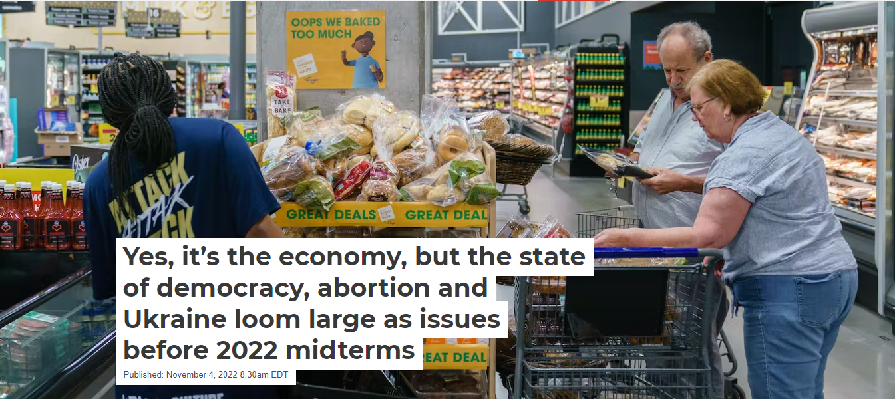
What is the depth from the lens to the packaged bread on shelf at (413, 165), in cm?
232.4
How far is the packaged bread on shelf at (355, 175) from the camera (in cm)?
223.0
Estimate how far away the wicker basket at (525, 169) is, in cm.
267.4
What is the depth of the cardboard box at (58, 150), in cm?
1058.6
